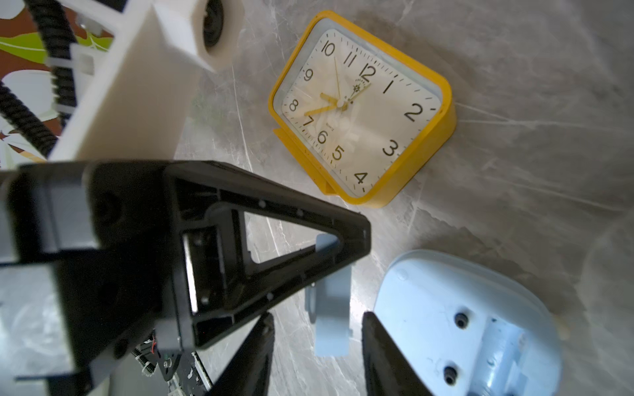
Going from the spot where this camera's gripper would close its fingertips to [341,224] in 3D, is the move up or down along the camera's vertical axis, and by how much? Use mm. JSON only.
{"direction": "up", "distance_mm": 40}

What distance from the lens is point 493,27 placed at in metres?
0.157

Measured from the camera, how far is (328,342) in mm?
104

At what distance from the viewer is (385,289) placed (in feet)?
0.489

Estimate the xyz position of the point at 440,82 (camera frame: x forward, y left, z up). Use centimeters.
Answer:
(13.6, -7.6, 6.5)

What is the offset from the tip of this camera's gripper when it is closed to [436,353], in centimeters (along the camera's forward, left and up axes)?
(3.5, -7.0, -3.5)

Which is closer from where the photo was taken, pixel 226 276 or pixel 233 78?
pixel 226 276

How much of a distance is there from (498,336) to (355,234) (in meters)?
0.095

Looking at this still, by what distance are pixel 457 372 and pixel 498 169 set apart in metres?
0.120

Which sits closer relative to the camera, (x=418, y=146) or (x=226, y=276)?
(x=226, y=276)

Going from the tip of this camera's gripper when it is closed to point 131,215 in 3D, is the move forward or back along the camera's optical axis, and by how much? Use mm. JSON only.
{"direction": "back", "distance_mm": 33}

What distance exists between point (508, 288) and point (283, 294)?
0.386 feet

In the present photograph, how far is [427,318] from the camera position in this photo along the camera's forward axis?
13.4 cm

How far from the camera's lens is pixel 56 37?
0.277ft

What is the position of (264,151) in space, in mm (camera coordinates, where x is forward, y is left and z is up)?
(281, 64, 54)

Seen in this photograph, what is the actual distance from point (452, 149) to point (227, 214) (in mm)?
162

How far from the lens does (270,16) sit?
0.959 feet

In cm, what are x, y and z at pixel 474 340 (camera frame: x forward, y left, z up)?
(12.1, -8.6, -7.2)

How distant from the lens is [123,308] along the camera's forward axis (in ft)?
0.220

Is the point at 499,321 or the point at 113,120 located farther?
the point at 499,321

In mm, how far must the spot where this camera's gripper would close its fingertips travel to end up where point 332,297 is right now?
12

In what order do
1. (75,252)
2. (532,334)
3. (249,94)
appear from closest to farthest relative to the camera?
1. (75,252)
2. (532,334)
3. (249,94)

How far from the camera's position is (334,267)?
0.313 feet

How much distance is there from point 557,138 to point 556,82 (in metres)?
0.033

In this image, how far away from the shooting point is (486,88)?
0.157 meters

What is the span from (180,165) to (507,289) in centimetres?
16.2

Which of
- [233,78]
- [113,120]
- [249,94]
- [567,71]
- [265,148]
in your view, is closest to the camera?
[113,120]
